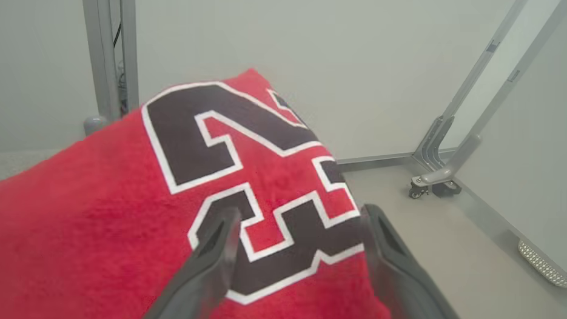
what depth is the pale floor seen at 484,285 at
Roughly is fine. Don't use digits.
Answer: Seven hundred sixty-five millimetres
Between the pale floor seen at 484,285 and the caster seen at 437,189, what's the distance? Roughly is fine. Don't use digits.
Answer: Three hundred seventy-three millimetres
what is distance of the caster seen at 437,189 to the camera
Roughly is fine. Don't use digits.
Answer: One thousand fifty millimetres
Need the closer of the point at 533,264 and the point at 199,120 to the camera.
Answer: The point at 199,120
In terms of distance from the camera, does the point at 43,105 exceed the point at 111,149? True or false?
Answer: True
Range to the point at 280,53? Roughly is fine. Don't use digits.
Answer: Six hundred twenty-six millimetres
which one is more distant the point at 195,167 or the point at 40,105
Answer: The point at 40,105
